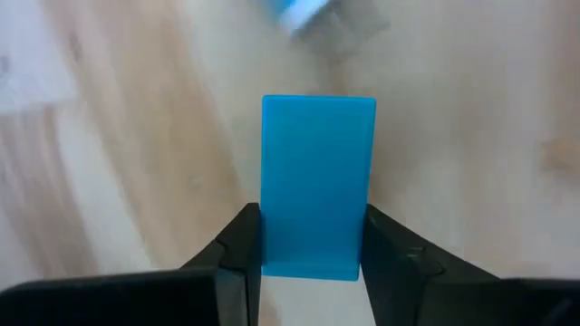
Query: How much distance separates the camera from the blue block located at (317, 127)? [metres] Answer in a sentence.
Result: From where the picture was taken, the blue block located at (317, 127) is about 0.088m away.
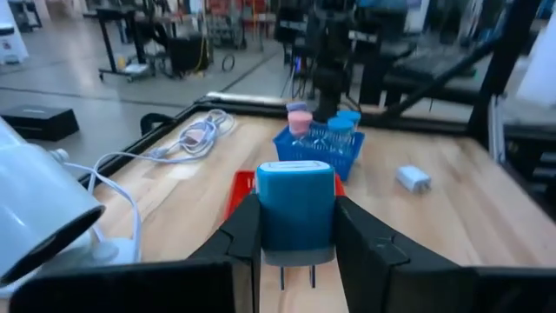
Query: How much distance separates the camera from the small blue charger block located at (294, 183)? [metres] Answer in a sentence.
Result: From where the picture was taken, the small blue charger block located at (294, 183) is about 0.092m away.
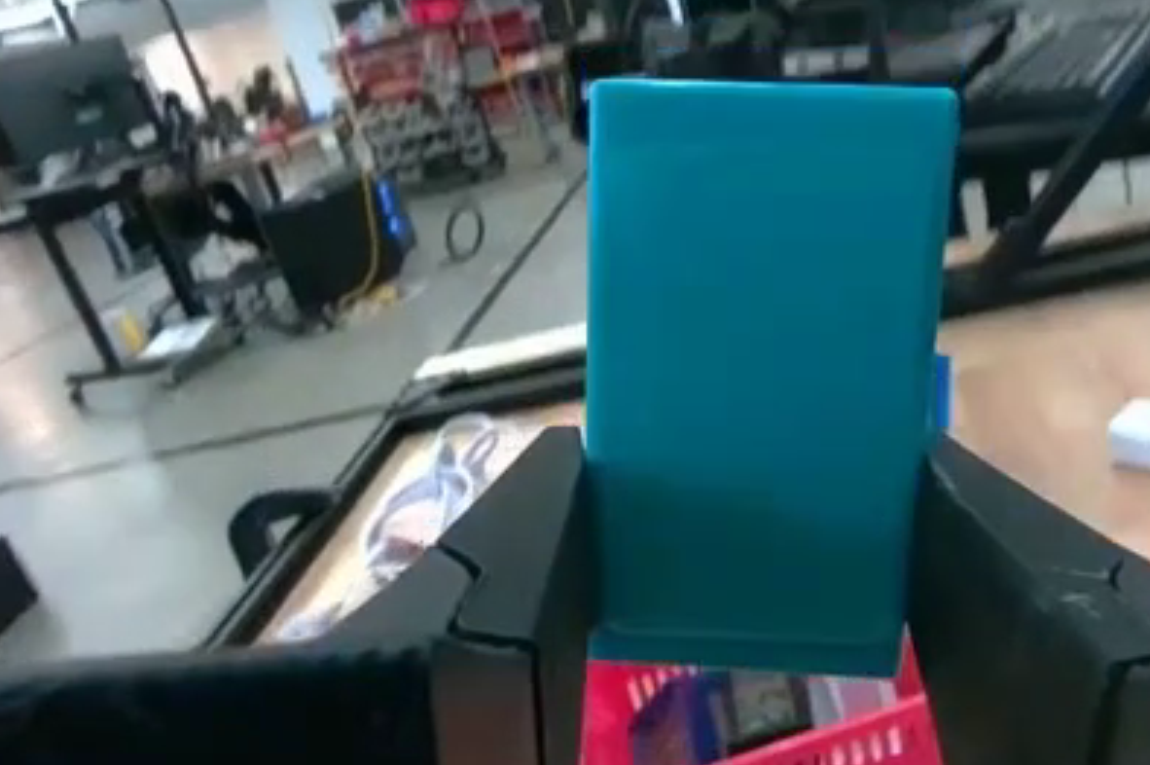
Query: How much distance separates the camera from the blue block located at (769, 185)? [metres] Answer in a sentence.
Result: From where the picture was taken, the blue block located at (769, 185) is about 0.087m away.
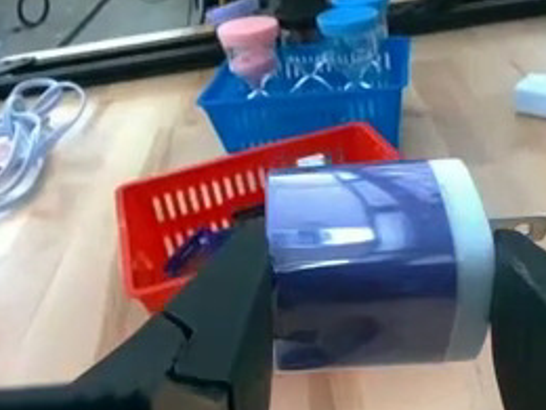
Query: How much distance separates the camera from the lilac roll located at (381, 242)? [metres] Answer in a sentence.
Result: From where the picture was taken, the lilac roll located at (381, 242) is about 0.098m away.
